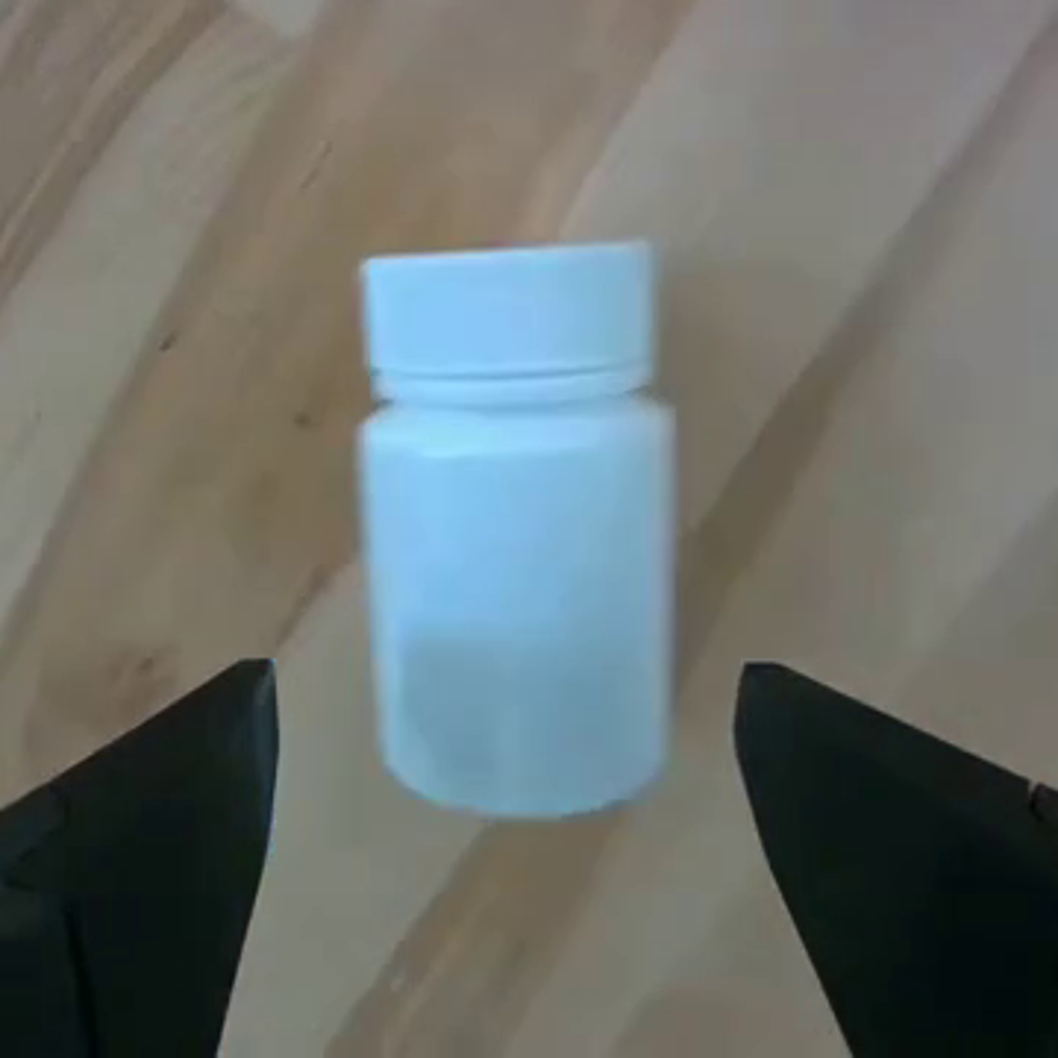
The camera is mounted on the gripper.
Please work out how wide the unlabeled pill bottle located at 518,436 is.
3.9 centimeters
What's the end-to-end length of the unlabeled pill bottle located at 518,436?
6.8 centimeters
